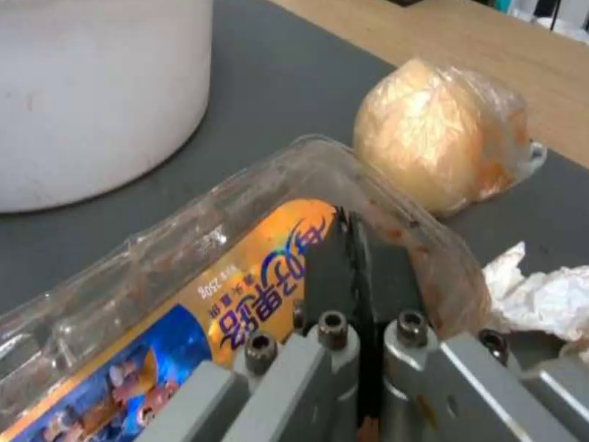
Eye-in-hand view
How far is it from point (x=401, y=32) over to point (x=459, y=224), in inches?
10.5 inches.
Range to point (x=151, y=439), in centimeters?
6.5 centimeters.
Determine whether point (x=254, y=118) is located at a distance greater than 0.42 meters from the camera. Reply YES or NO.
NO.
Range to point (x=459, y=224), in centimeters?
21.1 centimeters.
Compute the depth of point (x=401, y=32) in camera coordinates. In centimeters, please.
41.7 centimeters.
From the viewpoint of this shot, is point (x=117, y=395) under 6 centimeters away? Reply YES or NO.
NO.
